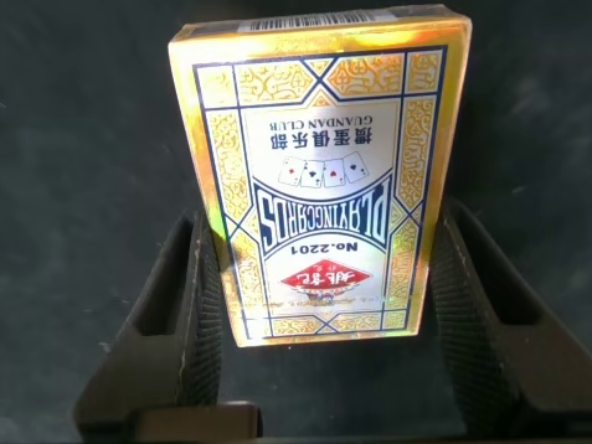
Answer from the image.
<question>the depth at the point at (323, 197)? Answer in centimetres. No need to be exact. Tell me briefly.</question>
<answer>The point at (323, 197) is at a depth of 10 cm.</answer>
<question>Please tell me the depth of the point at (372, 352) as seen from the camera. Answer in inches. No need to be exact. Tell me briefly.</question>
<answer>The point at (372, 352) is at a depth of 8 in.</answer>
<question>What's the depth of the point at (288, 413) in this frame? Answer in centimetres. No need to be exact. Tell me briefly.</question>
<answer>Relative to the camera, the point at (288, 413) sits at a depth of 22 cm.</answer>
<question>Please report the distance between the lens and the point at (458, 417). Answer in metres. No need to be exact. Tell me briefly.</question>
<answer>Looking through the camera, the point at (458, 417) is about 0.23 m away.</answer>
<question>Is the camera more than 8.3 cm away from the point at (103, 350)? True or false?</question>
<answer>True.</answer>
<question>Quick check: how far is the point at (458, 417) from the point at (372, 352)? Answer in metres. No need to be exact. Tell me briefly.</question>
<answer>The point at (458, 417) and the point at (372, 352) sit about 0.08 m from each other.</answer>
